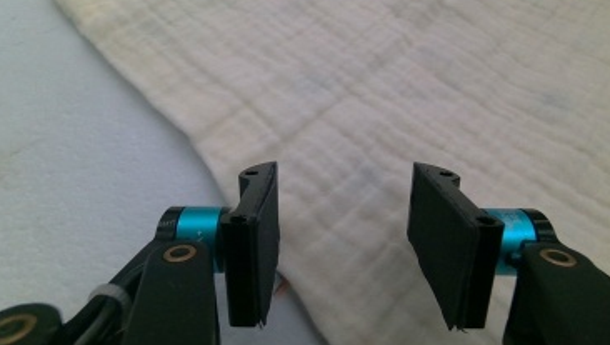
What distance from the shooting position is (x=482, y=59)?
0.525ft

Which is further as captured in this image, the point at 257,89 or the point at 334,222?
the point at 257,89

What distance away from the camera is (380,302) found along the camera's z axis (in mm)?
108

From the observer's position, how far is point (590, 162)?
134 millimetres

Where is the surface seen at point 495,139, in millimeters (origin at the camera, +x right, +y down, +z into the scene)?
(74, -13, 139)

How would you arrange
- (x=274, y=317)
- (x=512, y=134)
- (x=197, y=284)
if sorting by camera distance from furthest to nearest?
(x=512, y=134) > (x=274, y=317) > (x=197, y=284)

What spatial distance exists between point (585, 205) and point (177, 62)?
16.8cm

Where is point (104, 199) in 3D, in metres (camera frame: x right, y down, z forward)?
(-0.069, 0.009, 0.124)

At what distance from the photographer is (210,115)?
14.2cm

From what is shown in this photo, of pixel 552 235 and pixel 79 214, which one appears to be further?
pixel 79 214

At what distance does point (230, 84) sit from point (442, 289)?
0.11 m

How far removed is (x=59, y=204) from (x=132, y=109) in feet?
0.14

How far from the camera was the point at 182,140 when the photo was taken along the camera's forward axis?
13.7 centimetres

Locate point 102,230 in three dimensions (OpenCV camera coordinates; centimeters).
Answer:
(-6.6, 1.9, 11.8)

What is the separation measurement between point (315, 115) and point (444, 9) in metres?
0.09

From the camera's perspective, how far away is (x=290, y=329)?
0.342 feet

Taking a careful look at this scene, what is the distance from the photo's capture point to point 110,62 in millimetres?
157

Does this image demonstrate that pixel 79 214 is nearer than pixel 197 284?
No

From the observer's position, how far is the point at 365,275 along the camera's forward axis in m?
0.11

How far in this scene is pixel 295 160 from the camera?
0.435 feet

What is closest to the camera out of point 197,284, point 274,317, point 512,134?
point 197,284

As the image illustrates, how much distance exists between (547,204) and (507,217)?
62mm

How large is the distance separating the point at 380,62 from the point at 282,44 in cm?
4.5
